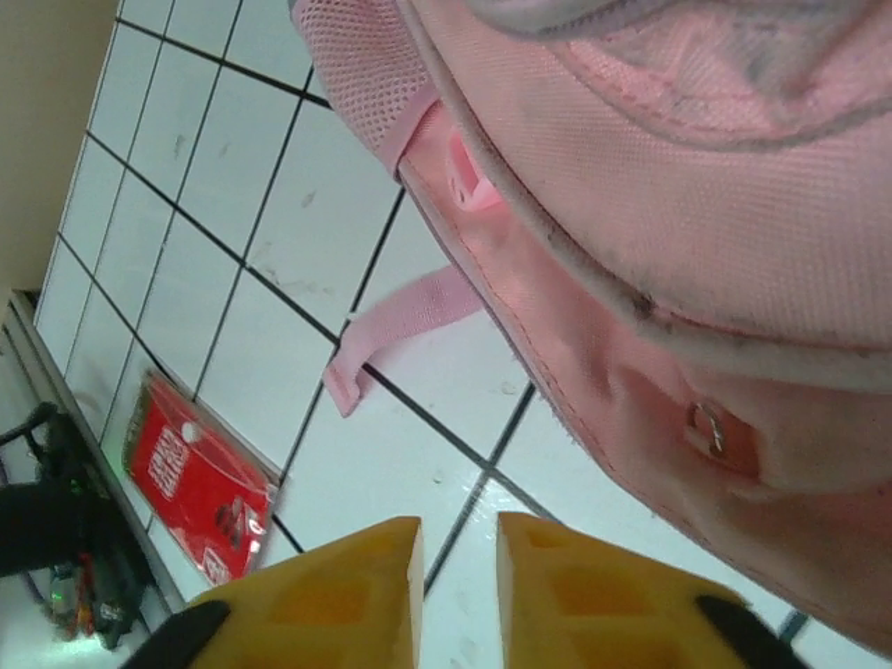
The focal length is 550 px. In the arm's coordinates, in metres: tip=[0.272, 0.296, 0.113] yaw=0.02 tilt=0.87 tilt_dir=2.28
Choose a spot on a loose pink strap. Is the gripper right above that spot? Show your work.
Loose pink strap: pixel (404, 328)
Going straight down, the gripper lands at: (650, 491)
Error right in the image ≈ -0.098 m
Error up in the image ≈ 0.064 m
Image right, in the arm's axes = (cos(yaw), sin(yaw)) = (cos(0.02), sin(0.02)) = (1.000, 0.020)
Image up, in the arm's axes = (-sin(yaw), cos(yaw)) = (-0.020, 1.000)
Move = error right × image right + error up × image up = -0.098 × (1.000, 0.020) + 0.064 × (-0.020, 1.000) = (-0.099, 0.062) m
New position = tip + move = (0.272, 0.296) + (-0.099, 0.062) = (0.173, 0.358) m
Length of the move = √((-0.099)² + 0.062²) = 0.117 m
Lined up (within 0.02 m)? 0.117 ≥ 0.02, so no
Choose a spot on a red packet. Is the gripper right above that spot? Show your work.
Red packet: pixel (195, 481)
Going straight down, the gripper lands at: (650, 491)
Error right in the image ≈ -0.260 m
Error up in the image ≈ -0.007 m
Image right, in the arm's axes = (cos(yaw), sin(yaw)) = (cos(0.02), sin(0.02)) = (1.000, 0.020)
Image up, in the arm's axes = (-sin(yaw), cos(yaw)) = (-0.020, 1.000)
Move = error right × image right + error up × image up = -0.260 × (1.000, 0.020) + (-0.007) × (-0.020, 1.000) = (-0.260, -0.012) m
New position = tip + move = (0.272, 0.296) + (-0.260, -0.012) = (0.012, 0.284) m
Length of the move = √((-0.260)² + (-0.012)²) = 0.260 m
Lined up (within 0.02 m)? 0.260 ≥ 0.02, so no
